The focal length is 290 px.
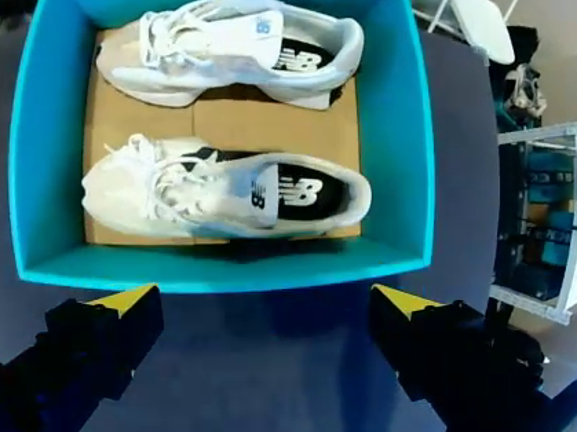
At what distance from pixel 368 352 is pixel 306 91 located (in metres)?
0.382

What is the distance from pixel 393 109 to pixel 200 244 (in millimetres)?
265

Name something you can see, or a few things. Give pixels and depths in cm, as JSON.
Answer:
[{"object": "blue cardboard shoebox", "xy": [36, 121], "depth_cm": 18.2}]

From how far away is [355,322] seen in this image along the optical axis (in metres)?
0.394

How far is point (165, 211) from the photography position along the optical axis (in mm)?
232

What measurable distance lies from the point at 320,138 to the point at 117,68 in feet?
0.823

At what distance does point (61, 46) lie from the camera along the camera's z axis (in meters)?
0.195

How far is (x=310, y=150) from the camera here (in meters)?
0.350

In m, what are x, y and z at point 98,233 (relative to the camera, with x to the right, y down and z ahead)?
(-0.233, 0.027, 0.304)

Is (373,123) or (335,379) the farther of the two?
(335,379)

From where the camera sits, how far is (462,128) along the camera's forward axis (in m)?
0.413

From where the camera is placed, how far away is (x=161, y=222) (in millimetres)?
238

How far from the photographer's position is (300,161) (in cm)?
25.0

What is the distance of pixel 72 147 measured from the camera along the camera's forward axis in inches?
10.25

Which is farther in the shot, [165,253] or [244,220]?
[165,253]

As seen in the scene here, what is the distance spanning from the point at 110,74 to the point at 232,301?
0.992 feet

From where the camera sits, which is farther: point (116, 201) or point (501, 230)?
point (501, 230)

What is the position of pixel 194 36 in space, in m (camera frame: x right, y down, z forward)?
(-0.085, -0.164, 0.220)
